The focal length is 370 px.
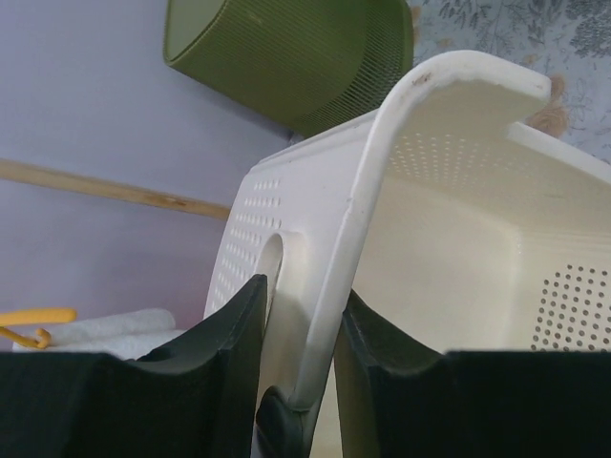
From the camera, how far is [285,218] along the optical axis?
0.531 feet

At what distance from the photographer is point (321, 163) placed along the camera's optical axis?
0.14m

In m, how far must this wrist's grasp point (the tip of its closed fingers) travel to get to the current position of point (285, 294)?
0.02

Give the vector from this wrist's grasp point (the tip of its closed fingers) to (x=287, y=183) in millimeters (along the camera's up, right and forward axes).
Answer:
(43, -6, 27)

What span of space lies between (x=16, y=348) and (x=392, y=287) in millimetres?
361

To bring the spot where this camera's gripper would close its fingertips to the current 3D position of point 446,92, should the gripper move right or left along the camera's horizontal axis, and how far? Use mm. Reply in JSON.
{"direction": "right", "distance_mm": 48}

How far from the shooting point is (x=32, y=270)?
1.749ft

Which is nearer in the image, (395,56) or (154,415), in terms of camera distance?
(154,415)

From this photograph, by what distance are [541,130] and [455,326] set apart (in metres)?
0.29

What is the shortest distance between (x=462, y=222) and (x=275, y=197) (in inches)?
6.49

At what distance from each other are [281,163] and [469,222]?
16.3 centimetres

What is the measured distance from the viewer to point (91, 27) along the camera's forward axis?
509 millimetres

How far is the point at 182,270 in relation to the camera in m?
0.69

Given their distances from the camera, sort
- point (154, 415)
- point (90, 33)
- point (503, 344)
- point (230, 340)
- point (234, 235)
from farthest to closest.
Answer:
point (90, 33) → point (503, 344) → point (234, 235) → point (230, 340) → point (154, 415)

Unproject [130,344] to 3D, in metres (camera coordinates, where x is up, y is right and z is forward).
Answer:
(-0.124, -0.199, 0.413)

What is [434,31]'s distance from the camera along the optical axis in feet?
1.80

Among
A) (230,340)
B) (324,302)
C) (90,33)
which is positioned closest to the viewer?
(230,340)

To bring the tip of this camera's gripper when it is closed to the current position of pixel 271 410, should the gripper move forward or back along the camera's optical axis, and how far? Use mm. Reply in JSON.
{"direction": "back", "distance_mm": 37}

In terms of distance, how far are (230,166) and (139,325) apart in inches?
13.79

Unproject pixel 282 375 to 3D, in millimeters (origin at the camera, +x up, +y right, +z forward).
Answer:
(-44, -8, 116)

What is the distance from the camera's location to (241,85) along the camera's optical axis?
1.664 ft

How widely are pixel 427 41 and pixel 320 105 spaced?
0.627 ft

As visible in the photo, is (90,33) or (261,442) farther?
(90,33)

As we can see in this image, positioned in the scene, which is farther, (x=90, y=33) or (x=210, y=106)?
(x=210, y=106)

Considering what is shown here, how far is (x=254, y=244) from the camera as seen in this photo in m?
0.20

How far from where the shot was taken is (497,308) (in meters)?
0.29

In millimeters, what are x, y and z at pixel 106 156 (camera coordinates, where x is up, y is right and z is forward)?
(119, -306, 559)
